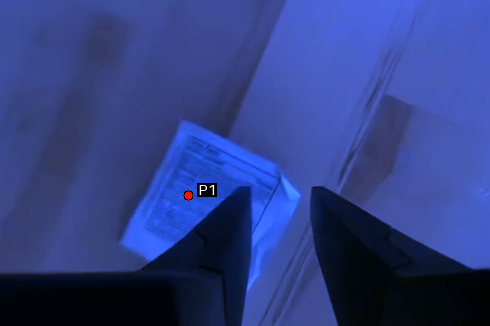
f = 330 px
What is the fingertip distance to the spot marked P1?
4 centimeters.
